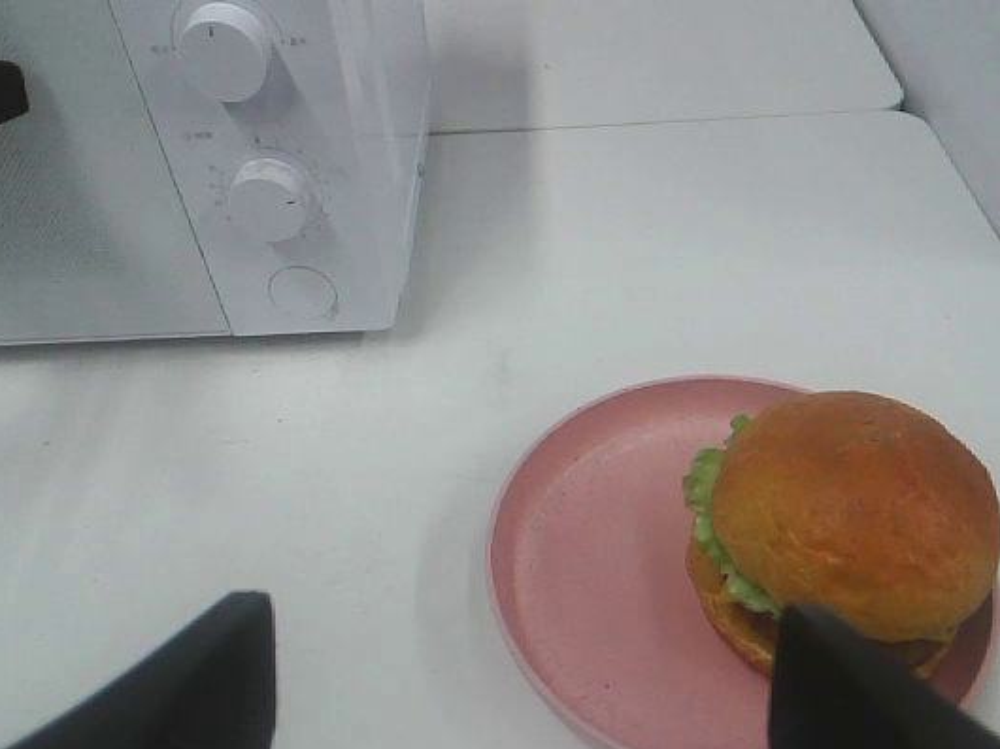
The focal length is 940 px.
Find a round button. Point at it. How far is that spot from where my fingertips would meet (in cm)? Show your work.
Where the fingertips would meet: pixel (534, 664), depth: about 12.0 cm
Round button: pixel (223, 48), depth: about 38.8 cm
Forward = object depth - fingertip depth = 38.8 - 12.0 = 26.8 cm
Right of the fingertips: about -12.6 cm
Down from the fingertips: about -18.3 cm
Total distance = sqrt(forward^2 + right^2 + down^2) = sqrt(26.8^2 + (-12.6)^2 + (-18.3)^2) = 34.8 cm
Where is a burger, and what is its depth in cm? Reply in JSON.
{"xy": [840, 500], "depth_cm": 32.7}
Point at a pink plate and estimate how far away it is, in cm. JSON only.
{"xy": [610, 632], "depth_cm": 39.6}
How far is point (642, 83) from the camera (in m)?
0.70
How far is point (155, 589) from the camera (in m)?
0.43
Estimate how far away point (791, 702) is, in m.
0.12
